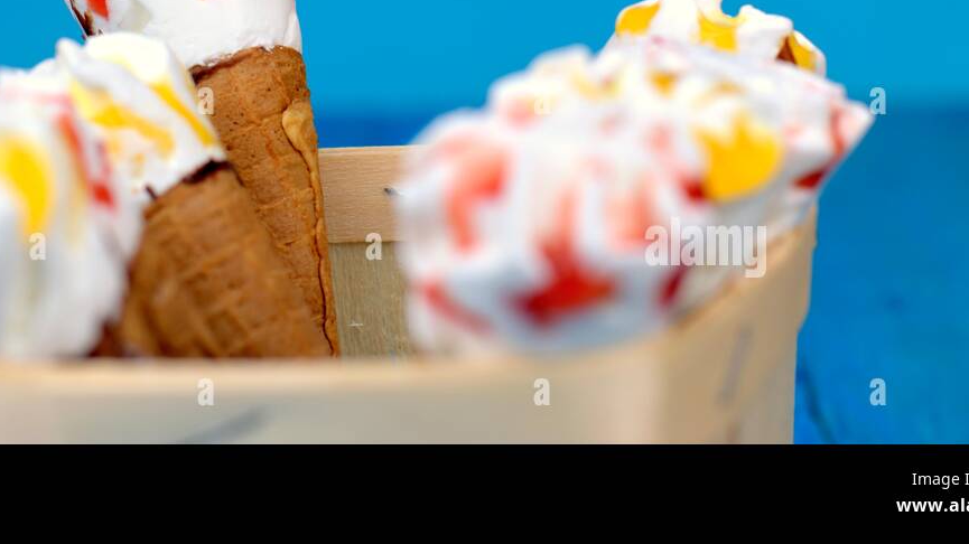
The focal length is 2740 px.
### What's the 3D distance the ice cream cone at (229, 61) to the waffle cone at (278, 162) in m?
0.029

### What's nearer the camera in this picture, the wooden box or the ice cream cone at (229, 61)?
wooden box

